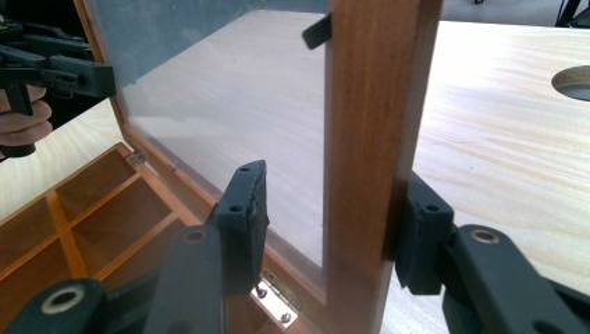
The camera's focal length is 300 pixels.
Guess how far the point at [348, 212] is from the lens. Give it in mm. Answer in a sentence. Measured from the camera, the point at [348, 212] is 76 mm away.
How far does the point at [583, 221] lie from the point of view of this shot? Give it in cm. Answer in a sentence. The point at [583, 221] appears at a camera distance of 16.6 cm.
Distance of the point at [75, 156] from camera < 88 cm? Yep
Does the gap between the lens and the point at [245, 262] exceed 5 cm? Yep
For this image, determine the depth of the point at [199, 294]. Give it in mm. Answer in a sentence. Along the camera's viewing axis, the point at [199, 294] is 50 mm out.
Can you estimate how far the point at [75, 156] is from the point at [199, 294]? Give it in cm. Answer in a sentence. The segment joining the point at [199, 294] and the point at [75, 156] has a length of 43.4 cm.
